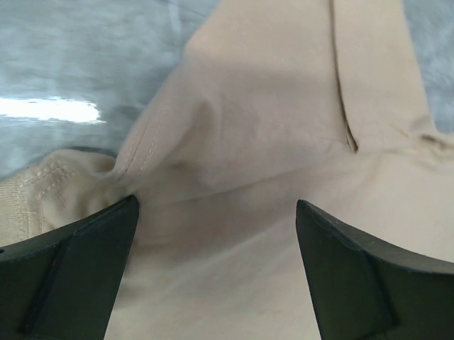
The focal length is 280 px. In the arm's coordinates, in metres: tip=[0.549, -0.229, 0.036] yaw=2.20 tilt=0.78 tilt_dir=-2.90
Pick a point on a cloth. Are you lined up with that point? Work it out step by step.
Cloth: at (292, 100)
Where the gripper would land if lowered vertically: (207, 198)
Offset right in the image ≈ 0.055 m
Offset up in the image ≈ 0.058 m
Image right, in the arm's axes = (cos(yaw), sin(yaw)) = (cos(2.20), sin(2.20)) = (-0.589, 0.808)
Image up, in the arm's axes = (-sin(yaw), cos(yaw)) = (-0.808, -0.589)
Move = offset right × image right + offset up × image up = 0.055 × (-0.589, 0.808) + 0.058 × (-0.808, -0.589) = (-0.079, 0.010) m
New position = tip + move = (0.549, -0.229) + (-0.079, 0.010) = (0.470, -0.219) m
Distance to move = √((-0.079)² + 0.010²) = 0.080 m
Lined up (within 0.02 m)? 0.080 ≥ 0.02, so no
